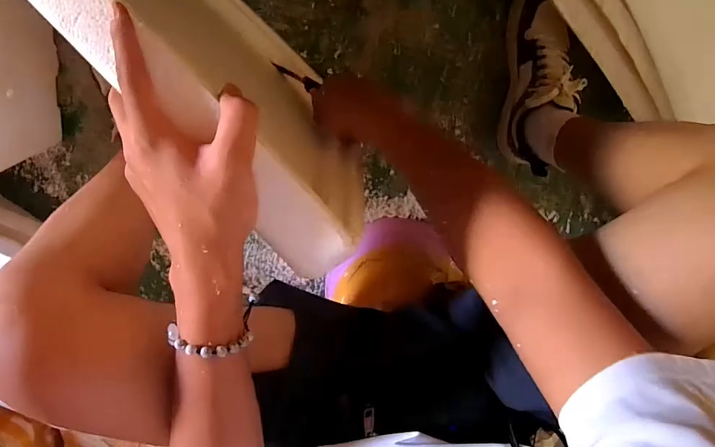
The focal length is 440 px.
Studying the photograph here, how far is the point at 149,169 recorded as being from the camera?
247 millimetres

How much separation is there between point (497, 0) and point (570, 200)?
0.364 meters

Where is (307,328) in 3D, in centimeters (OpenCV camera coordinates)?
(-6.0, 13.2, 54.0)

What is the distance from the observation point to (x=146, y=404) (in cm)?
30.9

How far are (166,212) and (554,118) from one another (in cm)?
51.7

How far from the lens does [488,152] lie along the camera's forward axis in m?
0.718

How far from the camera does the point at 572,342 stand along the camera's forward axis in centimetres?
25.6

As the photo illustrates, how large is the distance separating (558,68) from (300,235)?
0.488 metres

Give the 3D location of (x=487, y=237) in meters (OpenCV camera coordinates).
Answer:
(0.099, 0.010, 0.326)

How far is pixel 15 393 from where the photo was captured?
23.5 cm

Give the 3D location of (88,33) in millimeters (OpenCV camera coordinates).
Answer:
(-168, -129, 230)

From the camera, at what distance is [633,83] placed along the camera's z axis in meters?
0.522

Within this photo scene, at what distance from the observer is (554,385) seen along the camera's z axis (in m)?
0.256

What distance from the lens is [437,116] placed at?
2.283ft

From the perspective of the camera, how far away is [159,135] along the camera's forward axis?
0.242 meters
